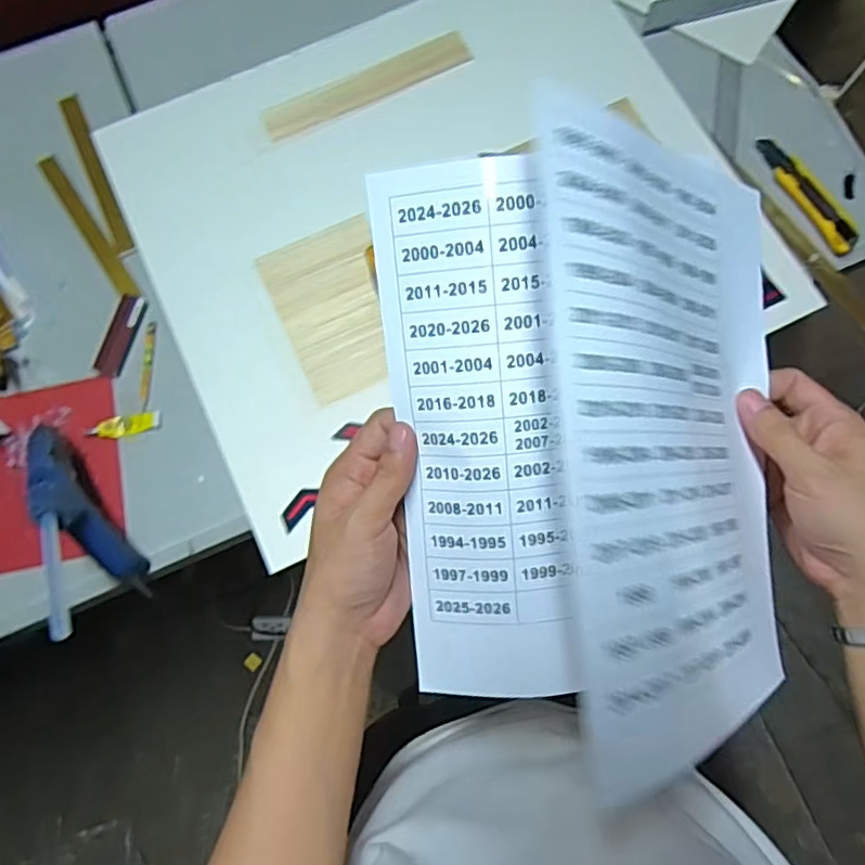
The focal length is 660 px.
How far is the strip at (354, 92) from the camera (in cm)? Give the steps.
Opposite edges: (265, 129), (467, 44)
Real size across the line of sight: about 27.0 cm
Size in pixels = sqrt((467 - 265)^2 + (129 - 44)^2) = 219 px
Depth = focal length * real size / size in pixels = 660 * 27.0 / 219 = 81.4 cm
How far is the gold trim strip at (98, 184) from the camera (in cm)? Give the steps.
Opposite edges: (66, 97), (128, 251)
Real size across the line of sight: about 19.9 cm
Size in pixels = sqrt((128 - 66)^2 + (251 - 97)^2) = 166 px
Depth = focal length * real size / size in pixels = 660 * 19.9 / 166 = 79.1 cm
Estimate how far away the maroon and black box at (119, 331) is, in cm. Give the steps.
Opposite edges: (138, 295), (103, 377)
Real size across the line of sight: about 9.8 cm
Size in pixels = sqrt((138 - 103)^2 + (377 - 295)^2) = 89 px
Depth = focal length * real size / size in pixels = 660 * 9.8 / 89 = 72.7 cm
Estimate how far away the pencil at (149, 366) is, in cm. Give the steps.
Opposite edges: (151, 321), (144, 412)
Real size across the line of sight: about 10.0 cm
Size in pixels = sqrt((151 - 144)^2 + (412 - 321)^2) = 91 px
Depth = focal length * real size / size in pixels = 660 * 10.0 / 91 = 72.5 cm
